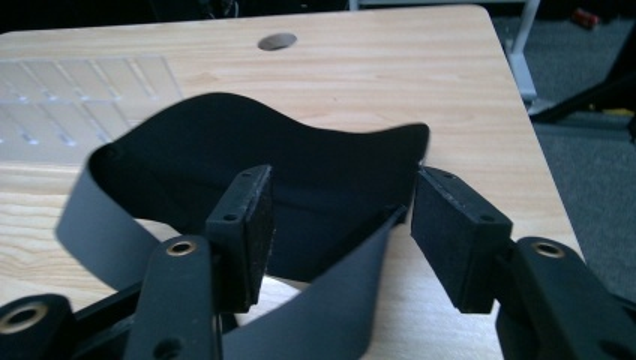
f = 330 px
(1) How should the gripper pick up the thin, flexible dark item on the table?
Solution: Pinch one raised edge gently
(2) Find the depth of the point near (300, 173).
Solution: Somewhere near 23.7cm.
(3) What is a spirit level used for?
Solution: Checking if a surface is level
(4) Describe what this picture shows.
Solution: Two black gripper fingers are held over a light wooden table with a curled, flexible black and grey item on it, and a clear slotted sheet lies at the left.
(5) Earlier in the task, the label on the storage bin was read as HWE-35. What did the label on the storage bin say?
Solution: The storage bin's label said HWE-35.
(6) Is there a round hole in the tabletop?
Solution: Yes, there is a round hole near the far edge of the tabletop.
